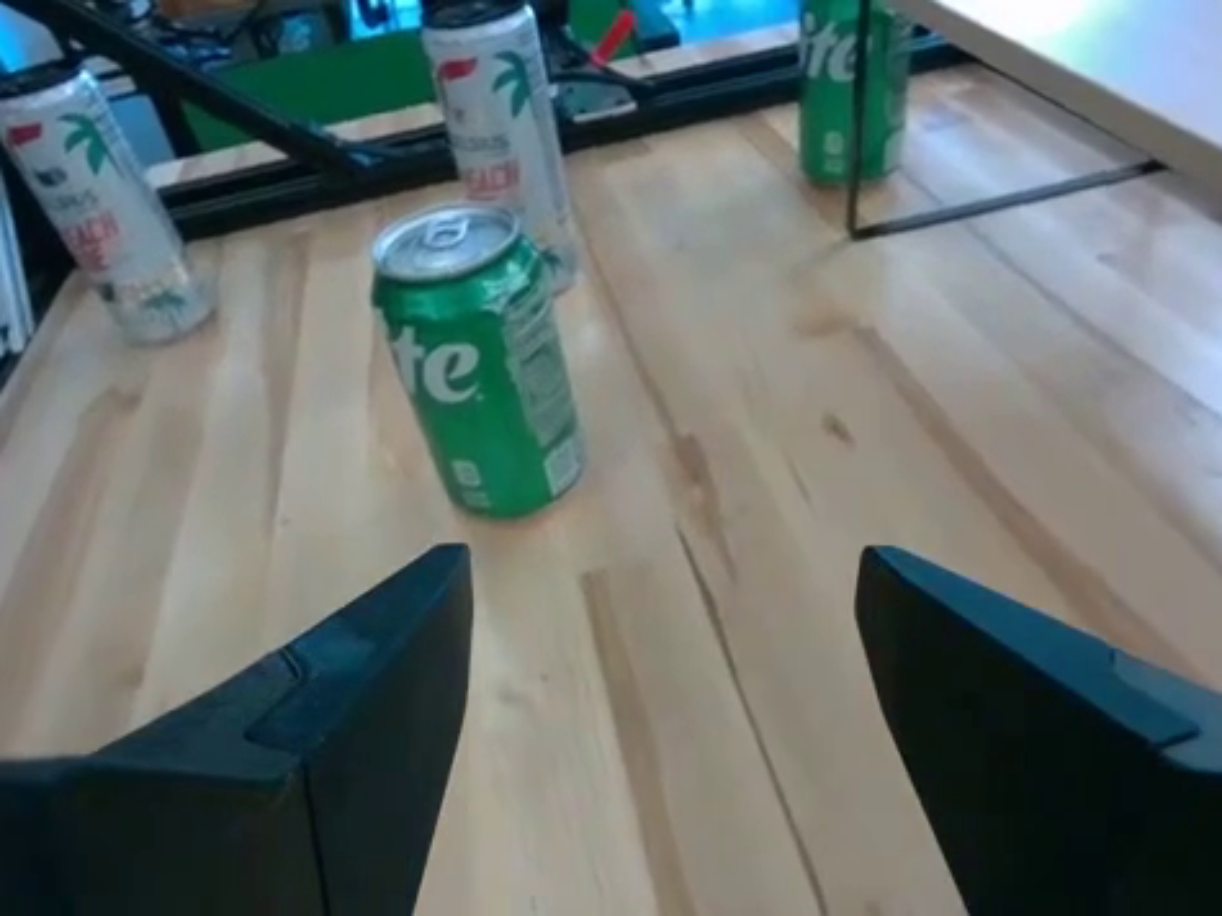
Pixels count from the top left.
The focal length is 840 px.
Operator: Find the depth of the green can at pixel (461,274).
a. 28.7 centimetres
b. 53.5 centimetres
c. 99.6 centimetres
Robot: a
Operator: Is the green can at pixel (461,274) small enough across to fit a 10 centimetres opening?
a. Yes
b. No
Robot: a
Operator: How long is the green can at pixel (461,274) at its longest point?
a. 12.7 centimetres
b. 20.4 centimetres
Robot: a
